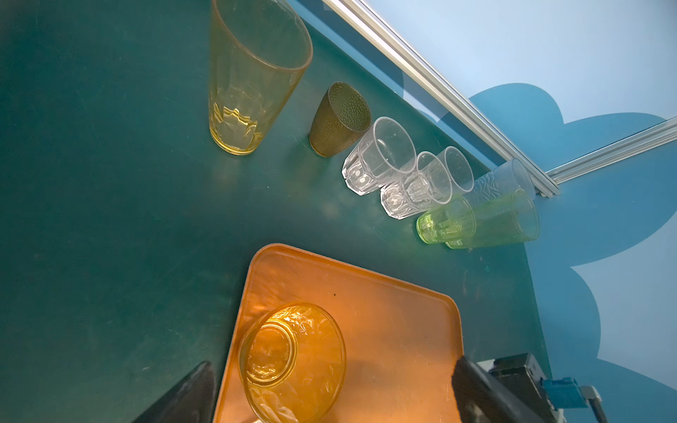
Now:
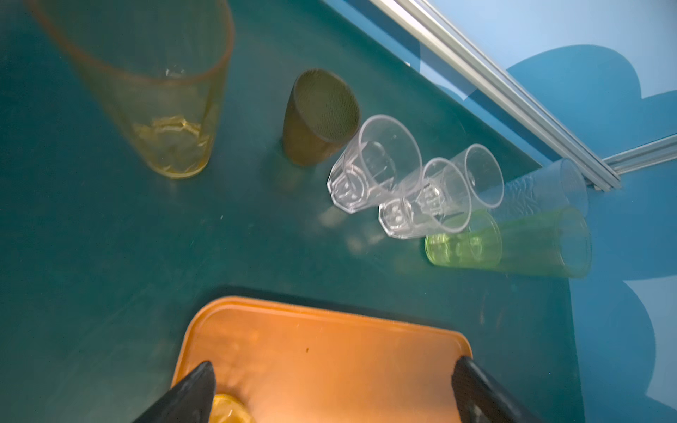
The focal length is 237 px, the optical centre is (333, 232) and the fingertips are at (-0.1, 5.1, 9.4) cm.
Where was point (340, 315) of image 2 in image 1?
[358, 269]
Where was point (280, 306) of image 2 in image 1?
[314, 255]
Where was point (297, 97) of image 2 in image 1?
[330, 97]
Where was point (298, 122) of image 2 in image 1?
[330, 115]
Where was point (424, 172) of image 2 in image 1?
[417, 161]
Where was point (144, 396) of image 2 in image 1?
[216, 314]
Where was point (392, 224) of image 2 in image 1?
[391, 206]
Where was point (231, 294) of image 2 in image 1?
[279, 242]
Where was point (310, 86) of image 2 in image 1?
[336, 93]
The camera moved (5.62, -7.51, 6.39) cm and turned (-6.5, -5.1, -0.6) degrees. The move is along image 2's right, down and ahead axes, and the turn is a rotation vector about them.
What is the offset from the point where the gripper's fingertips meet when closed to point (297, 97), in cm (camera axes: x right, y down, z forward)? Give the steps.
Match in image 1: (330, 97)
Lens distortion: small
With the camera's turn undone = (330, 97) rotated by (6.5, 5.1, 0.6) degrees = (353, 58)
Parallax in x = 353 - 297 = 56 px
Pixels from centre = 353 - 333 = 20 px
Depth = (focal length · move right - pixels from centre · move ahead) / parallax = (237 · 5.62 - 20 · 6.39) / 56 = (1331.94 - 127.8) / 56 = 1204.14 / 56 = 21.5 cm
Right of the camera ≈ -3.3 cm
Down from the camera ≈ -11.5 cm
From the fingertips = (right, down, depth) - fingertips = (-3.3, -11.5, 21.5) - (-0.1, 5.1, 9.4) = (-3.2, -16.6, 12.1) cm
Between the fingers? no
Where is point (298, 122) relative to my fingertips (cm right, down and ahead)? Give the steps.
Match in image 1: (330, 115)
Lens distortion: small
With the camera's turn undone = (330, 115) rotated by (6.5, 5.1, 0.6) degrees = (353, 79)
Parallax in x = 353 - 298 = 55 px
Pixels from centre = 353 - 333 = 20 px
Depth = (focal length · move right - pixels from centre · move ahead) / parallax = (237 · 5.62 - 20 · 6.39) / 55 = (1331.94 - 127.8) / 55 = 1204.14 / 55 = 21.9 cm
Right of the camera ≈ -3.3 cm
Down from the camera ≈ -9.5 cm
From the fingertips = (right, down, depth) - fingertips = (-3.3, -9.5, 21.9) - (-0.1, 5.1, 9.4) = (-3.2, -14.6, 12.5) cm
Between the fingers? no
